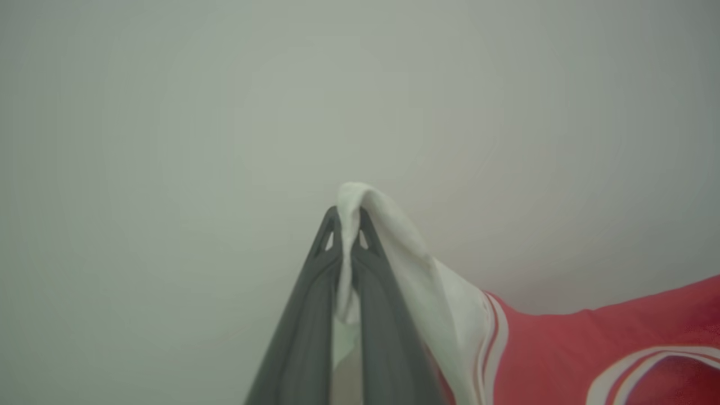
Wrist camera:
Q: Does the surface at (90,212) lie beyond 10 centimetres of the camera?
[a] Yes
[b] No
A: [a]
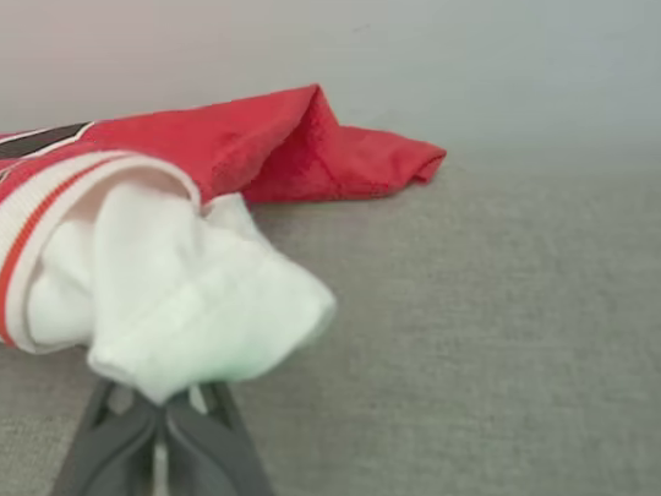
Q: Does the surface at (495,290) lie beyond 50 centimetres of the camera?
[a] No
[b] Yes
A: [a]
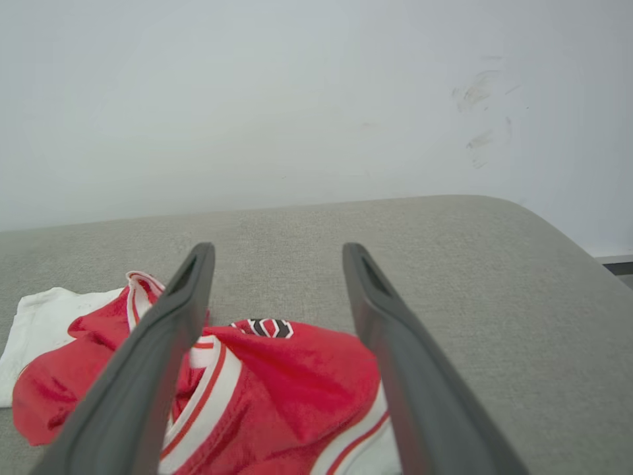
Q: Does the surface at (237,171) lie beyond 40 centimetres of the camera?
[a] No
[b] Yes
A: [b]
